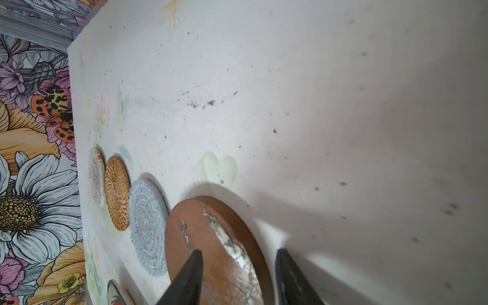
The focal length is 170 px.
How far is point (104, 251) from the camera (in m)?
0.372
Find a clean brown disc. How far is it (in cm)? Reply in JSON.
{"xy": [204, 226], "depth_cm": 11.8}
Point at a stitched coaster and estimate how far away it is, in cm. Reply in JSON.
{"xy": [97, 165], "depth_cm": 31.9}
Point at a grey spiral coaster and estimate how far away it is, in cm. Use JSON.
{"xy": [148, 212], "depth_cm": 19.1}
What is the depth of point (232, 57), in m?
0.107
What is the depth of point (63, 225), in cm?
55.3
